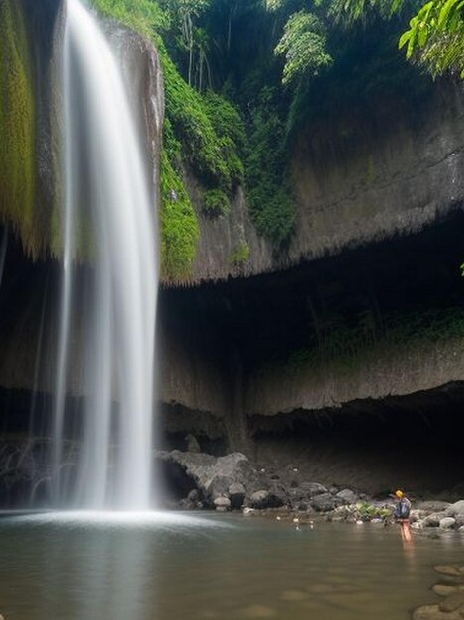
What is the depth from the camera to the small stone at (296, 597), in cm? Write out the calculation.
Edges: (282, 594), (307, 597)
Actual size across the line of sight ≈ 19.5 cm
Apparent size = √((307 - 282)² + (597 - 594)²) = 25 px
Focal length ≈ 590 px
Depth = focal length · actual size / apparent size = 590 · 19.5 / 25 = 460.2 cm
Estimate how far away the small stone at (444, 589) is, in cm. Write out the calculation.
Edges: (432, 587), (456, 591)
Actual size across the line of sight ≈ 18.8 cm
Apparent size = √((456 - 432)² + (591 - 587)²) = 24 px
Depth = focal length · actual size / apparent size = 590 · 18.8 / 24 = 462.2 cm
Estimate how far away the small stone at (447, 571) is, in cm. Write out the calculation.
Edges: (434, 568), (459, 572)
Actual size across the line of sight ≈ 24.1 cm
Apparent size = √((459 - 434)² + (572 - 568)²) = 25 px
Depth = focal length · actual size / apparent size = 590 · 24.1 / 25 = 568.8 cm
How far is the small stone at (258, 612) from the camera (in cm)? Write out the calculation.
Edges: (244, 613), (275, 610)
Actual size across the line of sight ≈ 21.3 cm
Apparent size = √((275 - 244)² + (613 - 610)²) = 31 px
Depth = focal length · actual size / apparent size = 590 · 21.3 / 31 = 405.4 cm
